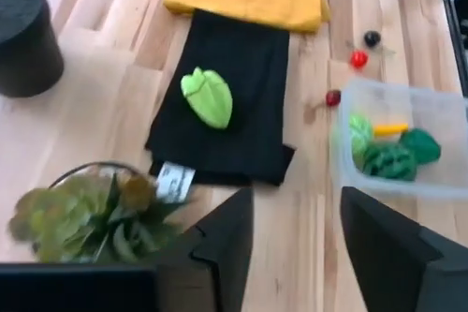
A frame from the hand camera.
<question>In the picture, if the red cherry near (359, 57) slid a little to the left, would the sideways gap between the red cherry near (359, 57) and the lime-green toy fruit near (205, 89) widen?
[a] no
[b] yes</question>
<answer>a</answer>
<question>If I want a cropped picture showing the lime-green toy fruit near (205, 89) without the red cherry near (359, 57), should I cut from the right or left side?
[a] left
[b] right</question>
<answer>b</answer>
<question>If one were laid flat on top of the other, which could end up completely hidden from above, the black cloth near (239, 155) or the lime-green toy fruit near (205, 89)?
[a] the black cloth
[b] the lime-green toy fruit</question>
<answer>b</answer>
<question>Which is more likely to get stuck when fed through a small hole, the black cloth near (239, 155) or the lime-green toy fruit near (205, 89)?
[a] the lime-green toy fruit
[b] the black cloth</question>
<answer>b</answer>
